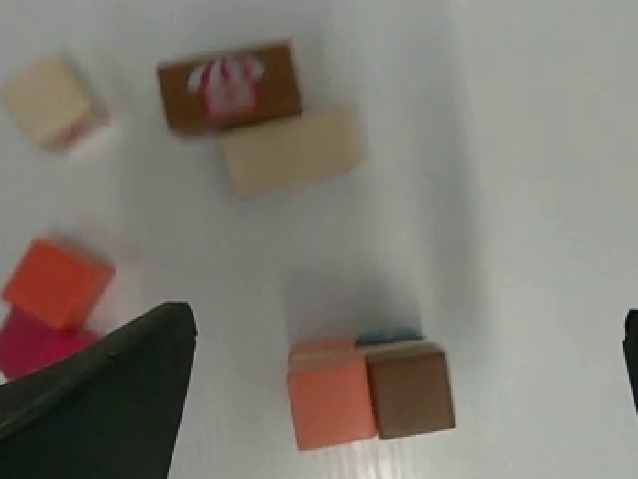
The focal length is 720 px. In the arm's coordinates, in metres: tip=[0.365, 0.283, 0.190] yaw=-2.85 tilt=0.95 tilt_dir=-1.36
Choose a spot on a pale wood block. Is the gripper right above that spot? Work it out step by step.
Pale wood block: at (318, 145)
Spot straight below the gripper: (361, 302)
Gap right in the picture ≈ -0.021 m
Gap up in the picture ≈ 0.073 m
Picture right, in the arm's axes = (cos(yaw), sin(yaw)) = (cos(-2.85), sin(-2.85)) = (-0.958, -0.287)
Picture up, in the arm's axes = (-sin(yaw), cos(yaw)) = (0.287, -0.958)
Move = gap right × picture right + gap up × picture up = -0.021 × (-0.958, -0.287) + 0.073 × (0.287, -0.958) = (0.041, -0.064) m
Target = tip + move = (0.365, 0.283) + (0.041, -0.064) = (0.406, 0.219) m
Length of the move = √(0.041² + (-0.064)²) = 0.076 m
Lined up (within 0.02 m)? 0.076 ≥ 0.02, so no
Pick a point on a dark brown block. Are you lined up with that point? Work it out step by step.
Dark brown block: at (406, 373)
Spot straight below the gripper: (361, 302)
Gap right in the picture ≈ 0.012 m
Gap up in the picture ≈ -0.025 m
Picture right, in the arm's axes = (cos(yaw), sin(yaw)) = (cos(-2.85), sin(-2.85)) = (-0.958, -0.287)
Picture up, in the arm's axes = (-sin(yaw), cos(yaw)) = (0.287, -0.958)
Move = gap right × picture right + gap up × picture up = 0.012 × (-0.958, -0.287) + (-0.025) × (0.287, -0.958) = (-0.019, 0.021) m
Target = tip + move = (0.365, 0.283) + (-0.019, 0.021) = (0.346, 0.304) m
Length of the move = √((-0.019)² + 0.021²) = 0.028 m
Lined up (within 0.02 m)? 0.028 ≥ 0.02, so no
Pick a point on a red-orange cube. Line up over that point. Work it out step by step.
Red-orange cube: at (61, 281)
Spot straight below the gripper: (361, 302)
Gap right in the picture ≈ -0.128 m
Gap up in the picture ≈ 0.010 m
Picture right, in the arm's axes = (cos(yaw), sin(yaw)) = (cos(-2.85), sin(-2.85)) = (-0.958, -0.287)
Picture up, in the arm's axes = (-sin(yaw), cos(yaw)) = (0.287, -0.958)
Move = gap right × picture right + gap up × picture up = -0.128 × (-0.958, -0.287) + 0.010 × (0.287, -0.958) = (0.125, 0.027) m
Target = tip + move = (0.365, 0.283) + (0.125, 0.027) = (0.490, 0.310) m
Length of the move = √(0.125² + 0.027²) = 0.128 m
Lined up before moving (within 0.02 m)? 0.128 ≥ 0.02, so no
